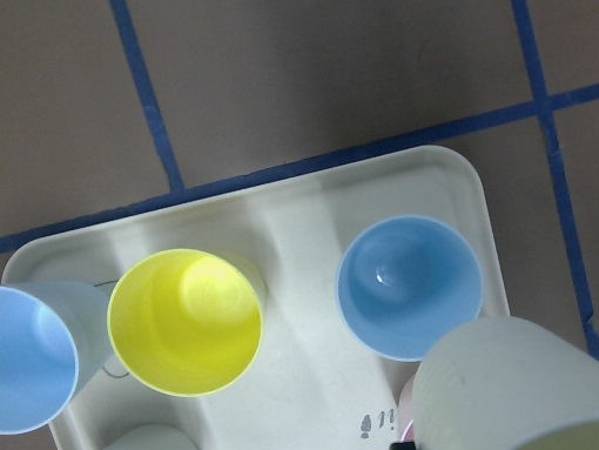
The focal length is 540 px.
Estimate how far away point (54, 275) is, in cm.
34.4
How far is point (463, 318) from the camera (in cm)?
28.8
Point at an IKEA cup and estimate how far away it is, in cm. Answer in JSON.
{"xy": [48, 365], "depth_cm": 33.8}
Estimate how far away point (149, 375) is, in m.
0.279
